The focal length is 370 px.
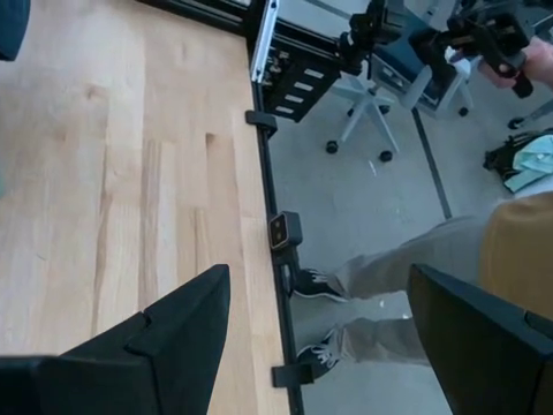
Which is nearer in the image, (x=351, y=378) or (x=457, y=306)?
(x=457, y=306)

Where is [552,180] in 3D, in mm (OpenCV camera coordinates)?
(1904, -187, 2520)

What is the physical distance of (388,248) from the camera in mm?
1875

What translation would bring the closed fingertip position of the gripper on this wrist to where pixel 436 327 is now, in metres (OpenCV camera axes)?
(0.027, 0.009, -0.019)

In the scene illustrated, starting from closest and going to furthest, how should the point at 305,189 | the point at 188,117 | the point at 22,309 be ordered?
1. the point at 22,309
2. the point at 188,117
3. the point at 305,189

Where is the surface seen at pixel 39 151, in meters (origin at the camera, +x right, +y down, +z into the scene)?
(-0.291, -0.069, 0.460)

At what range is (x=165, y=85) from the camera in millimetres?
597

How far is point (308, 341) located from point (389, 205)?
0.907m

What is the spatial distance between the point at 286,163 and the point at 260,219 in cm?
125.4

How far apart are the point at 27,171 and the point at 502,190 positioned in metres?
2.970

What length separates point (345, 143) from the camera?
2068 millimetres

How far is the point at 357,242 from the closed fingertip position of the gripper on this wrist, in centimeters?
173.0

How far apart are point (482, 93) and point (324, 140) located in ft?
6.858

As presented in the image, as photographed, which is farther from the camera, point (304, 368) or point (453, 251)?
point (453, 251)

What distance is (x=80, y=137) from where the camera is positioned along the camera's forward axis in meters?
0.493

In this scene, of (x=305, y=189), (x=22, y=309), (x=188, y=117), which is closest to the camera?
(x=22, y=309)

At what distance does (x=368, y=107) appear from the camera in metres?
2.077

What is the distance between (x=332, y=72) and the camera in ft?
2.788

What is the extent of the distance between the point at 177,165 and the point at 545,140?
284.0 centimetres

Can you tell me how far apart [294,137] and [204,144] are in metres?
1.358

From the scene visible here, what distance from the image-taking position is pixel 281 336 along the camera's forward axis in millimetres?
501

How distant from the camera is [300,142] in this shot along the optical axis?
6.253 feet

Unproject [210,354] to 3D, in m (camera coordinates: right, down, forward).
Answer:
(-0.015, 0.034, 0.087)

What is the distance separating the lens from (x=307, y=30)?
835 mm

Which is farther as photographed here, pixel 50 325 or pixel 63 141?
pixel 63 141

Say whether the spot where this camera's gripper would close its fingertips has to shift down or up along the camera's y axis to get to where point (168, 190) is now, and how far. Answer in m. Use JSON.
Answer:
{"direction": "up", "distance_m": 0.043}

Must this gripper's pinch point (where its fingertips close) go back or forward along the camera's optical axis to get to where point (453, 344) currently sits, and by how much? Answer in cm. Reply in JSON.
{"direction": "back", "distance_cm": 2.7}
